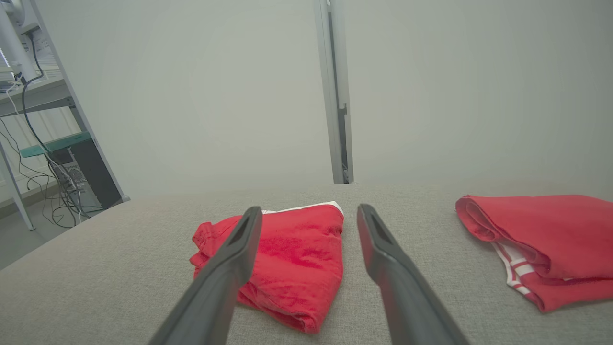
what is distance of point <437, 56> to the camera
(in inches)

24.0

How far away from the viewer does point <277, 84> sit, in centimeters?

73.3

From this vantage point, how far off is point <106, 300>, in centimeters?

28.8

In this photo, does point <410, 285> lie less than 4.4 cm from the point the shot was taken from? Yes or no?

No

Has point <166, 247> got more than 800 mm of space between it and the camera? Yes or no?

No

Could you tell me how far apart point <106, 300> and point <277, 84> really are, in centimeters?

66.7

